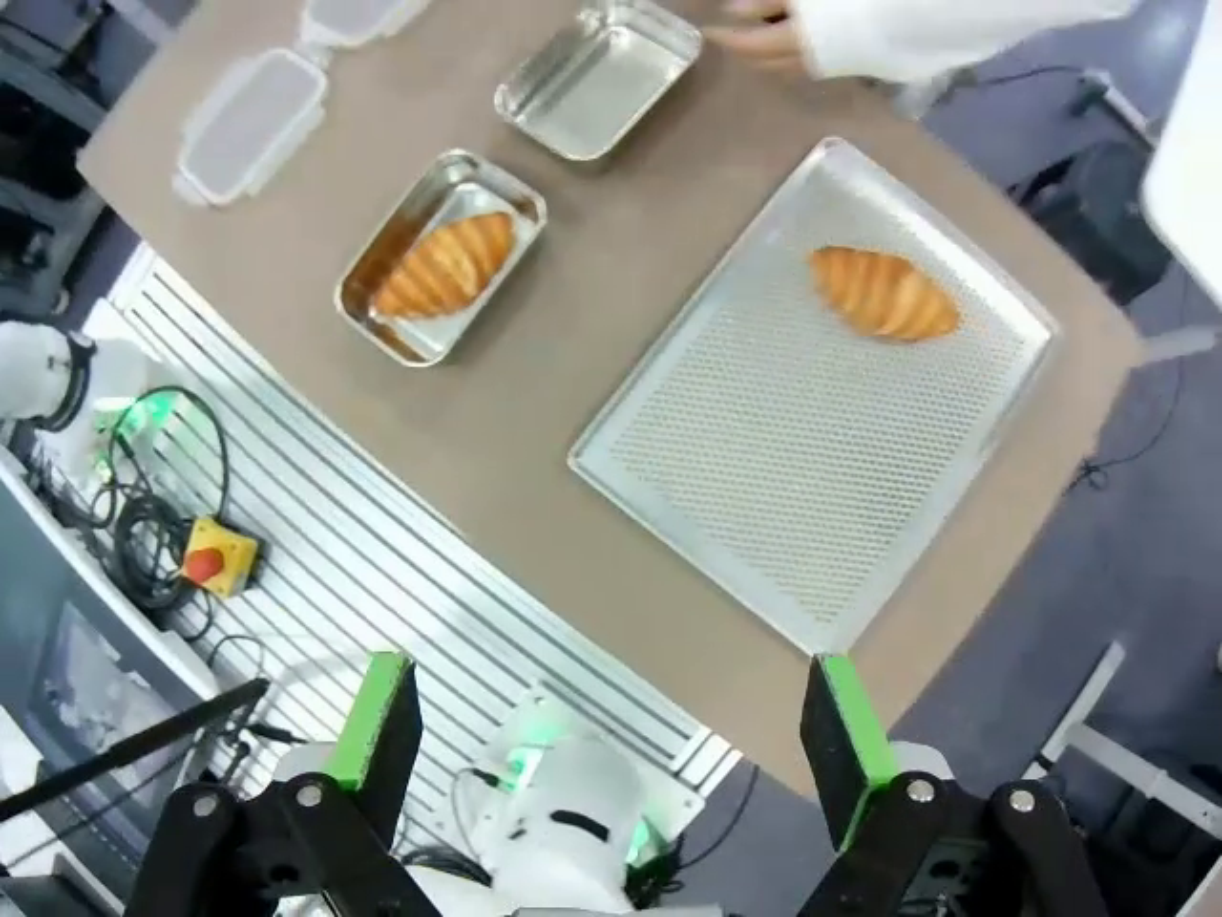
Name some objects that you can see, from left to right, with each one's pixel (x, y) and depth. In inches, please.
clear plastic lid: [262, 109], 25.2 in
croissant: [451, 266], 22.9 in
rectangular metal container: [459, 184], 24.2 in
rectangular metal container: [587, 88], 24.3 in
perforated metal tray: [802, 463], 23.8 in
croissant: [879, 295], 22.0 in

